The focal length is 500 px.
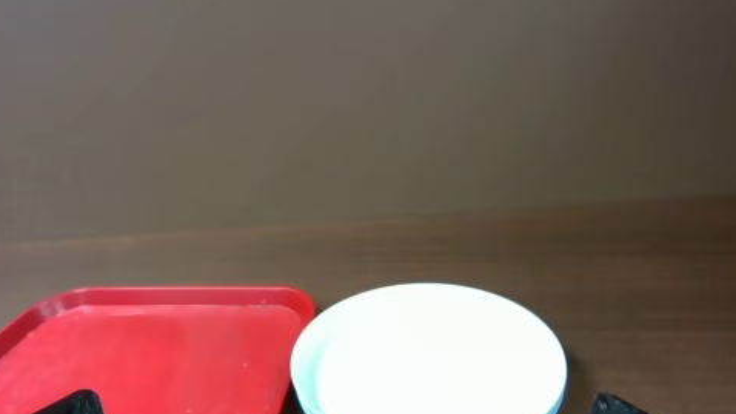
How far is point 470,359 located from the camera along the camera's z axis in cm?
36.0

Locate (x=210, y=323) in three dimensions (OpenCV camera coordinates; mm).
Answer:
(-142, 105, 439)

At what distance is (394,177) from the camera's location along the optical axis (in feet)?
2.033

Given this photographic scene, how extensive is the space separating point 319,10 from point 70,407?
52.8 centimetres

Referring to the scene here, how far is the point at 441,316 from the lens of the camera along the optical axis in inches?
15.94

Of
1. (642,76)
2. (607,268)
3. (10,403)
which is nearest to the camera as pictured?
(10,403)

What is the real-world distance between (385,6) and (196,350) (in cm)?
39.3

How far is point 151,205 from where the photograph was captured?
0.662 metres

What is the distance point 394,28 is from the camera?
0.550m

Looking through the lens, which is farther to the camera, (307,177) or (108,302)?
(307,177)

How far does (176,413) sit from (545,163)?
474 millimetres

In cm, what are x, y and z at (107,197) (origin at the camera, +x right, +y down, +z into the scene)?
(-35.5, -1.3, 66.2)

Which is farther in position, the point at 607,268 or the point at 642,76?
the point at 642,76

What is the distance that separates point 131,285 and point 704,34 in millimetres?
658

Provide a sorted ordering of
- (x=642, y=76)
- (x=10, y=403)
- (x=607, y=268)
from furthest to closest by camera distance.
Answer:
1. (x=642, y=76)
2. (x=607, y=268)
3. (x=10, y=403)

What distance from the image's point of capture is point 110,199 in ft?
2.175

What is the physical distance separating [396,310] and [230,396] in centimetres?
14.7

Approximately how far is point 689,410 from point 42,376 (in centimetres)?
47.5

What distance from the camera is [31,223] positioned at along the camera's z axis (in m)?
0.690

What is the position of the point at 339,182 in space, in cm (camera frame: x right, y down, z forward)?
(-3.6, -3.0, 62.7)

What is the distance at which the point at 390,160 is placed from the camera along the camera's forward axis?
0.611m

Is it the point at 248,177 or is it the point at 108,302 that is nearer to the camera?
the point at 108,302

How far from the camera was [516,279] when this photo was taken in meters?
0.467
